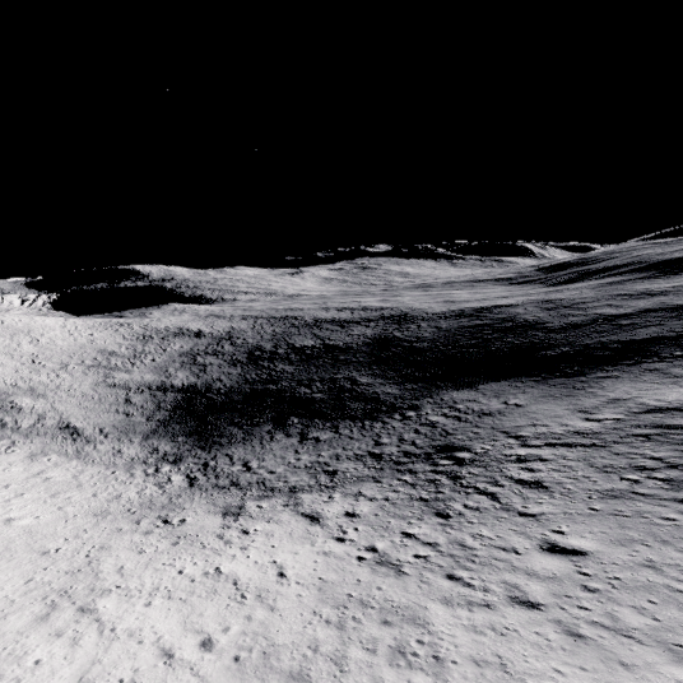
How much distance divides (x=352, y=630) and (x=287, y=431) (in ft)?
99.8

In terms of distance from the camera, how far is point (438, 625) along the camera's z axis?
1023cm

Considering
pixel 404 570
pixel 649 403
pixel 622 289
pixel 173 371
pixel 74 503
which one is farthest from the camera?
pixel 622 289

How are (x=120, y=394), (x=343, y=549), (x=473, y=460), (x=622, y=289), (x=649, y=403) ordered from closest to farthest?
(x=343, y=549) < (x=473, y=460) < (x=649, y=403) < (x=120, y=394) < (x=622, y=289)

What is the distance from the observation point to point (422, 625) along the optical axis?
10373 millimetres

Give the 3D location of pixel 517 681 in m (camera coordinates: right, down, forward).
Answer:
(3.69, 7.11, 7.94)

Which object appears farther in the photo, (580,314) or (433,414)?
(580,314)

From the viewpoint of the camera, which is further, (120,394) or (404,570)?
(120,394)

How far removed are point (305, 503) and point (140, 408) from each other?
38.1 meters

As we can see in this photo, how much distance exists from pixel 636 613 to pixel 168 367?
2625 inches

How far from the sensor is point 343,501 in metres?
22.1

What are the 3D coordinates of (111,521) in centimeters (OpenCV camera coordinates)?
(-1444, 1148, 2587)

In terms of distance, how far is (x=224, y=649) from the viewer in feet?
35.2

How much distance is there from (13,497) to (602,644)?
36688mm

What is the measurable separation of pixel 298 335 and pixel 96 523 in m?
56.2

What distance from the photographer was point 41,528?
978 inches

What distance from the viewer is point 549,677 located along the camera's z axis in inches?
310

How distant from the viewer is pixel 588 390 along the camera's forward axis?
102 feet

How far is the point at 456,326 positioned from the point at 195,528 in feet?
175

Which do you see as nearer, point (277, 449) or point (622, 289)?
point (277, 449)

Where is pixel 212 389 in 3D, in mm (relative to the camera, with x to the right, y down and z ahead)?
(-17930, 6939, 57678)

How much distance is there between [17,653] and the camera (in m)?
11.6

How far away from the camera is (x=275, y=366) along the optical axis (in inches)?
2509
